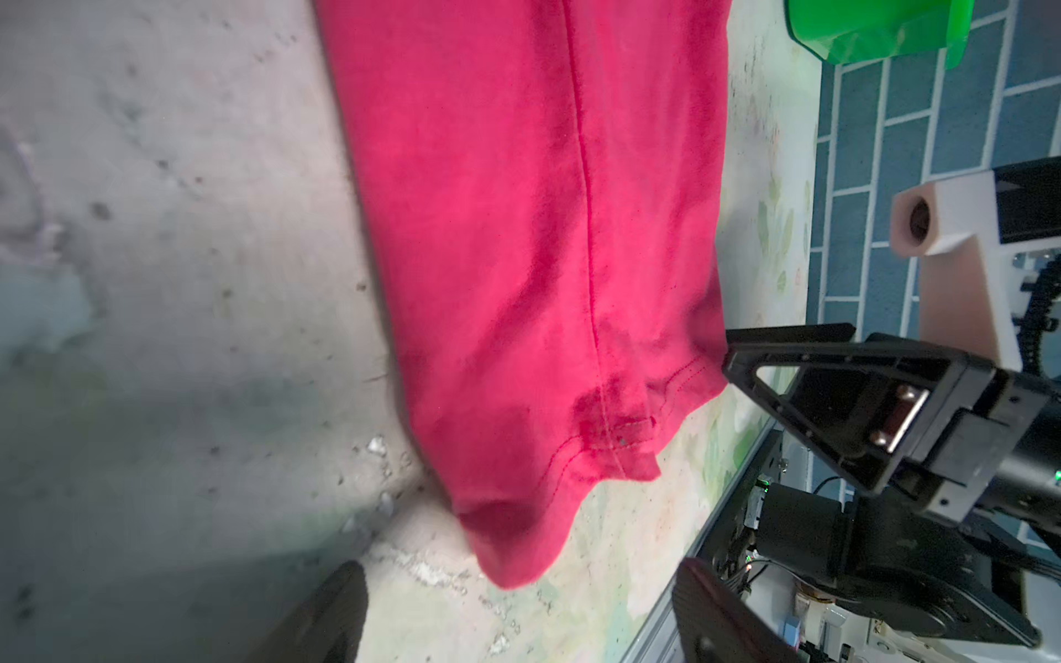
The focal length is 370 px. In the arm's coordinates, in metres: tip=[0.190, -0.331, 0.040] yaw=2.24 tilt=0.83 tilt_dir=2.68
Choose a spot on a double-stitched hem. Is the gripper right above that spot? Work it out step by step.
Double-stitched hem: pixel (573, 459)
Where the gripper would land: (460, 538)
Error right in the image ≈ 0.047 m
Error up in the image ≈ 0.011 m
Image right, in the arm's axes = (cos(yaw), sin(yaw)) = (cos(2.24), sin(2.24)) = (-0.620, 0.784)
Image up, in the arm's axes = (-sin(yaw), cos(yaw)) = (-0.784, -0.620)
Move = error right × image right + error up × image up = 0.047 × (-0.620, 0.784) + 0.011 × (-0.784, -0.620) = (-0.038, 0.030) m
Target = tip + move = (0.190, -0.331) + (-0.038, 0.030) = (0.152, -0.301) m
Length of the move = √((-0.038)² + 0.030²) = 0.048 m
Lined up (within 0.02 m)? 0.048 ≥ 0.02, so no
